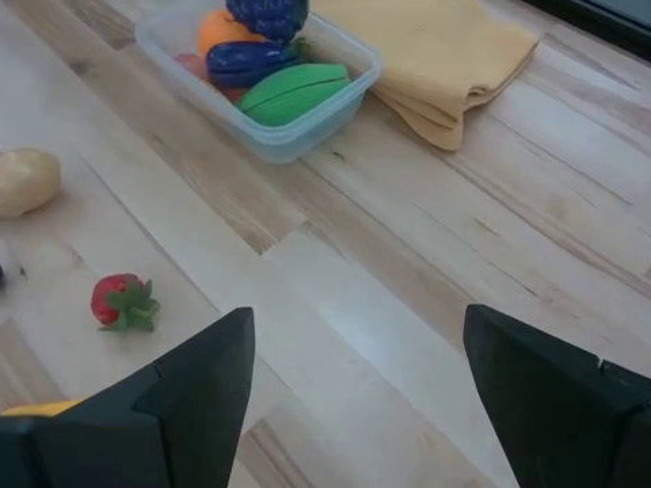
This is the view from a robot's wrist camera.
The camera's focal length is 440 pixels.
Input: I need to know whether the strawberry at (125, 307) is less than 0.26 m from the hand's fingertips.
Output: Yes
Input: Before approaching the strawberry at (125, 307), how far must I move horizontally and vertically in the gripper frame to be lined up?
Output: 0.121 m to the left, 0.064 m down
